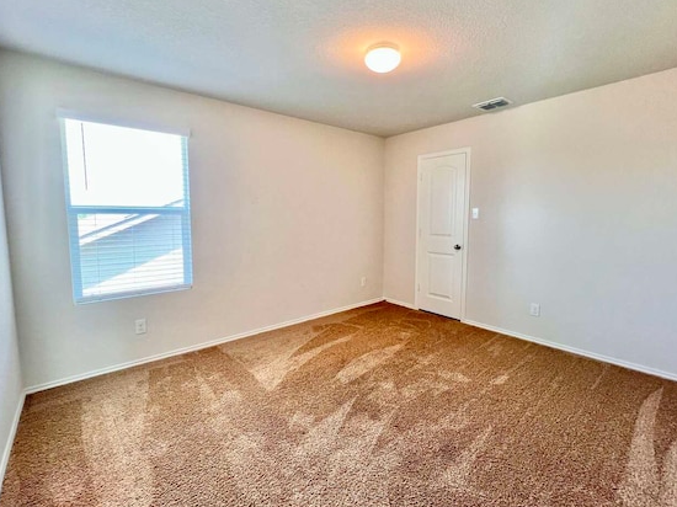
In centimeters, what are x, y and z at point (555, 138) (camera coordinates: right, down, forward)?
(207, -110, 313)

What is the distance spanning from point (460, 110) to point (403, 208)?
1505mm

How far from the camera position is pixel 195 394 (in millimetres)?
2444

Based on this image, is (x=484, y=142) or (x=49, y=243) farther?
(x=484, y=142)

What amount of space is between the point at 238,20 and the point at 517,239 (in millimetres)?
3179

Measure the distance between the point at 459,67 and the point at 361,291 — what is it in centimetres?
302

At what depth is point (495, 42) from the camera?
2.10m

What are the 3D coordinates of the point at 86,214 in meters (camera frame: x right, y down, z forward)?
(-1.96, -0.31, 2.57)

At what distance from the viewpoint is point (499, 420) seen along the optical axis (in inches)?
84.2

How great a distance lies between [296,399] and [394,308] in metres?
2.51

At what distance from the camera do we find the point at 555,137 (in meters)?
3.13

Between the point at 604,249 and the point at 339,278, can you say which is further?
the point at 339,278

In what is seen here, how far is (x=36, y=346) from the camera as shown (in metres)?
2.47

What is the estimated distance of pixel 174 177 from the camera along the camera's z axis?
2.95 meters

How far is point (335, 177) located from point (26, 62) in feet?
9.48

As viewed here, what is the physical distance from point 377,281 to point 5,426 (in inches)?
155

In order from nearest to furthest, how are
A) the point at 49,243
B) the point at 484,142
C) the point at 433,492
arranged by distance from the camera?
the point at 433,492, the point at 49,243, the point at 484,142

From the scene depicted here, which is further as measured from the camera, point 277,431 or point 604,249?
point 604,249

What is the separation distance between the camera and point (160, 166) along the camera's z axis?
9.42 feet

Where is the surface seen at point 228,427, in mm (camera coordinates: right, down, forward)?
(-677, 1067, 2070)

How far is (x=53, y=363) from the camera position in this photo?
254cm

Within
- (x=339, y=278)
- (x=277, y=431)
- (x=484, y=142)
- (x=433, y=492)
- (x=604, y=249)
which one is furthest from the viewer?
(x=339, y=278)

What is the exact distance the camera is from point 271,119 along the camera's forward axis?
3527mm
